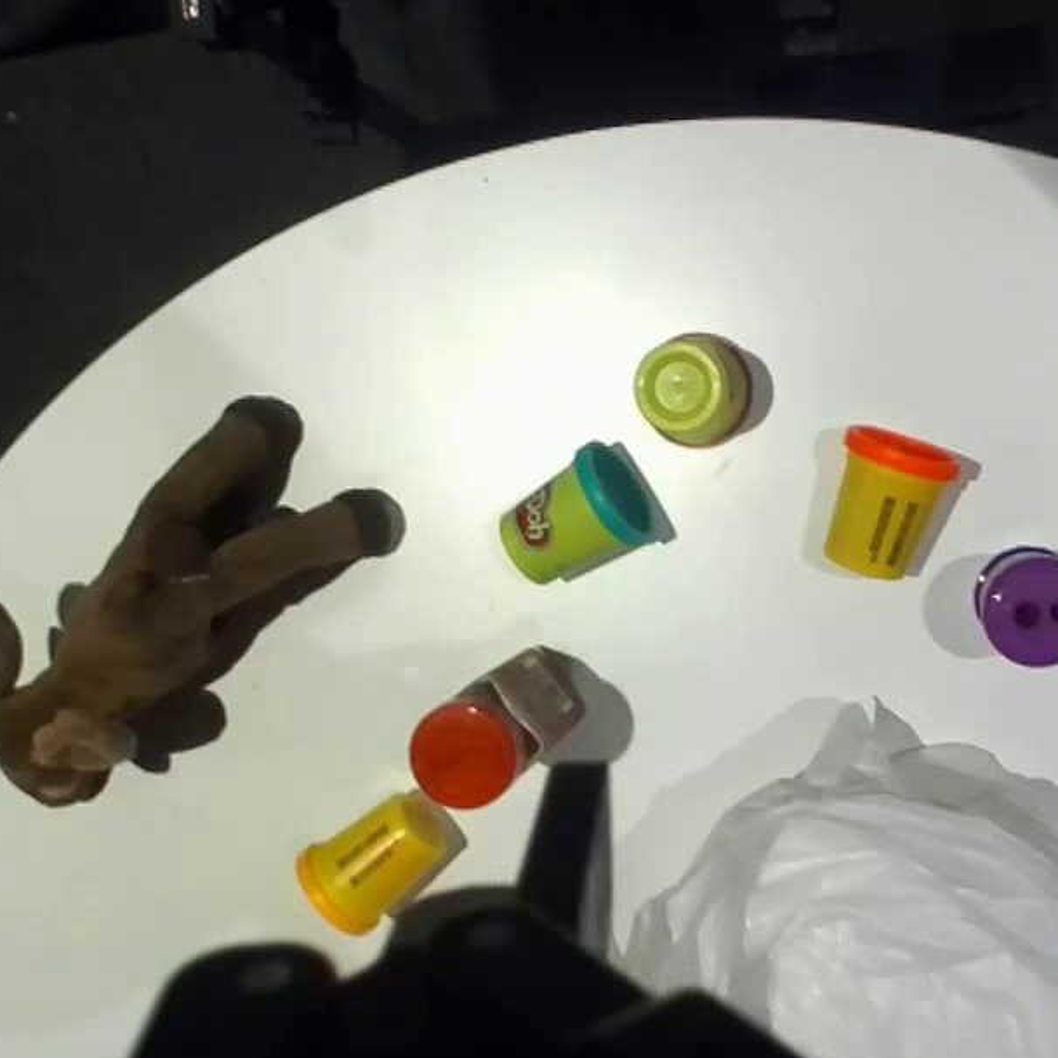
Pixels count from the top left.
Any idea how wide the yellow-green container near x=582, y=518 is? Measure in cm.
4.2
Width of the yellow container near x=899, y=471 please. Measure in cm.
4.1
real length of the yellow container near x=899, y=471? Measure in cm.
6.0
distance the yellow container near x=899, y=471 and the yellow-green container near x=582, y=518
Measure in cm.
13.6
